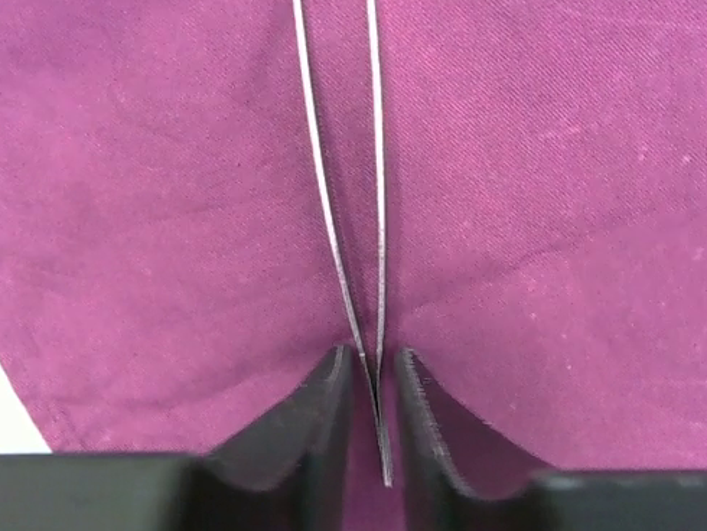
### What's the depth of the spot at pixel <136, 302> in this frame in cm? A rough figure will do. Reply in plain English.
Measured from the camera, the spot at pixel <136, 302> is 15 cm away.

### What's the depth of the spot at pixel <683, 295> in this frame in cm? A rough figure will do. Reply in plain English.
Measured from the camera, the spot at pixel <683, 295> is 14 cm away.

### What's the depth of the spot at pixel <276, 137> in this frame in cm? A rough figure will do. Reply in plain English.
Measured from the camera, the spot at pixel <276, 137> is 14 cm away.

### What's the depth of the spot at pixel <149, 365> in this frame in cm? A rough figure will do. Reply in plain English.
Measured from the camera, the spot at pixel <149, 365> is 15 cm away.

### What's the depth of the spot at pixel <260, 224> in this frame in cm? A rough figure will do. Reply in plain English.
Measured from the camera, the spot at pixel <260, 224> is 14 cm away.

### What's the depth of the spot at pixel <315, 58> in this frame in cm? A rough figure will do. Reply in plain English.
Measured from the camera, the spot at pixel <315, 58> is 14 cm away.

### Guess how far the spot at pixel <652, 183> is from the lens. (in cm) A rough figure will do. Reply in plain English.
By my estimate, the spot at pixel <652, 183> is 13 cm from the camera.

